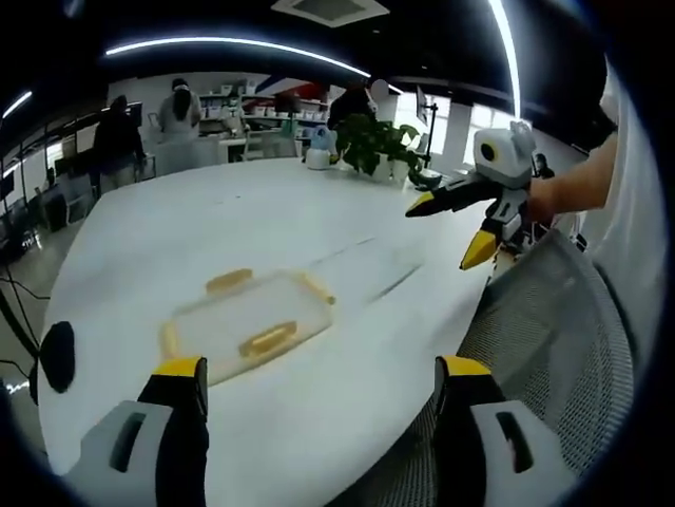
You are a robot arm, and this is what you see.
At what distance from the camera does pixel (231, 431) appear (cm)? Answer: 12.4cm
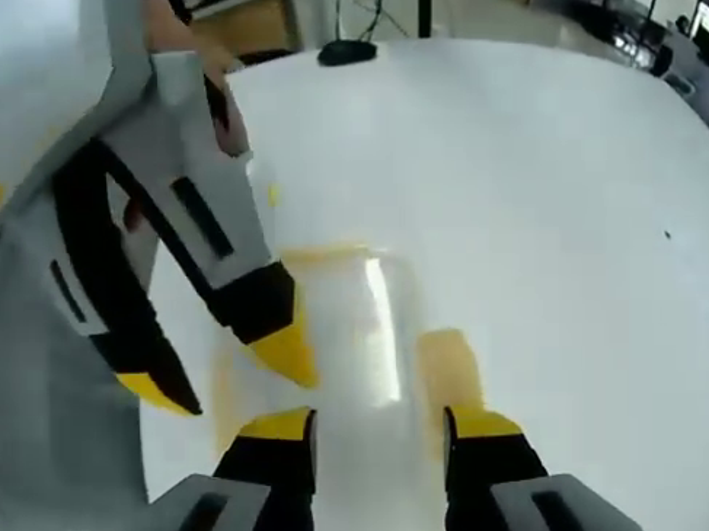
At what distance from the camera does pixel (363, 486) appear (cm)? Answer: 17.3cm
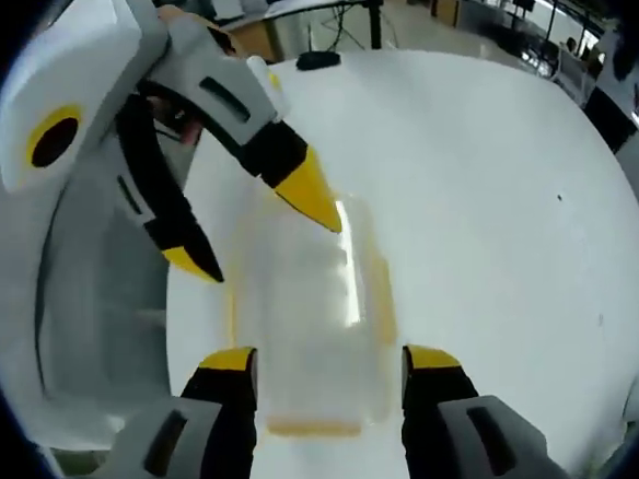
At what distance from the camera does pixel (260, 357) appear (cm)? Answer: 20.5cm
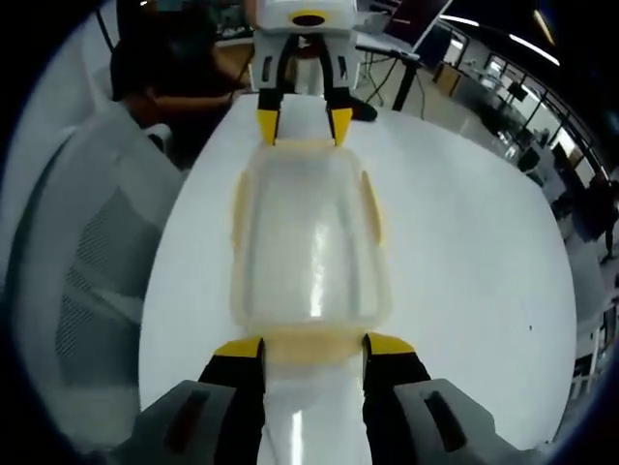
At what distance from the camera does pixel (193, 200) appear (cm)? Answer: 22.6cm
